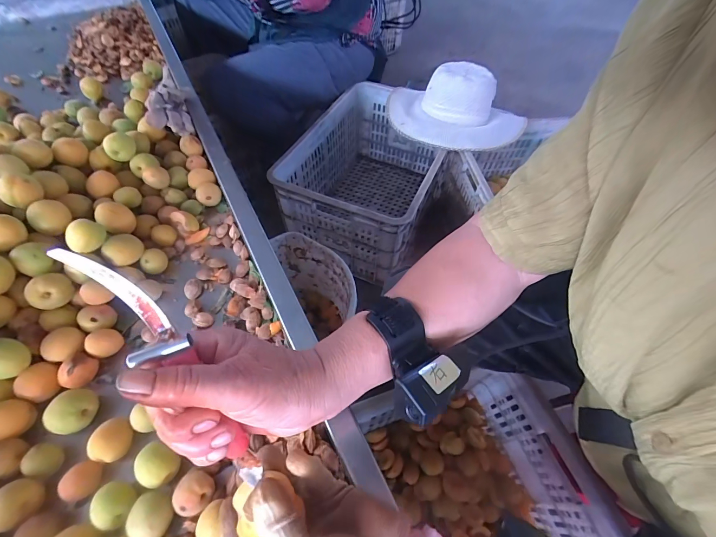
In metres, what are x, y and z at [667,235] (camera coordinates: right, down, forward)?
(0.162, -0.017, 0.169)

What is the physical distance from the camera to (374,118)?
1.12 metres

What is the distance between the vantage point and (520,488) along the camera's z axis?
1.912ft

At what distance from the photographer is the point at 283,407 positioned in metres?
0.20

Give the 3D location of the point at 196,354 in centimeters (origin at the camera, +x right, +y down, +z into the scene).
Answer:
(-9.9, 5.3, 19.8)

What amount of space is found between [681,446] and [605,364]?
5.6cm

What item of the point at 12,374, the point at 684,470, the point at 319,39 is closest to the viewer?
the point at 684,470

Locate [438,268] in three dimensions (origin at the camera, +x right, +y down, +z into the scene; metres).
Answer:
(0.072, 0.000, 0.286)

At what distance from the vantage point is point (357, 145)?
1157 millimetres

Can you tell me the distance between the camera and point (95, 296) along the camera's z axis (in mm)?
393

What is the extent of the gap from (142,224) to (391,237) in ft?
1.56

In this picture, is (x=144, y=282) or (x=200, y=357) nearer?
(x=200, y=357)

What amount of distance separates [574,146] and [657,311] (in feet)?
0.37

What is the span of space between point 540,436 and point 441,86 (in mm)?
822

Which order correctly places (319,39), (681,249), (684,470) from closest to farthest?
(681,249) < (684,470) < (319,39)

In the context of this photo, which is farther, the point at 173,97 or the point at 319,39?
the point at 319,39

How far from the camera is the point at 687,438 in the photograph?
0.632 feet

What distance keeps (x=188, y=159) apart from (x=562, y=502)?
0.81 metres

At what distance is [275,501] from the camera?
22.1 cm

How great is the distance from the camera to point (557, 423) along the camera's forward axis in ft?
1.54

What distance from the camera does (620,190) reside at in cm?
19.2

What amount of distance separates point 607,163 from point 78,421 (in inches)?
19.71

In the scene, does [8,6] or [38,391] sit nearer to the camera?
[38,391]
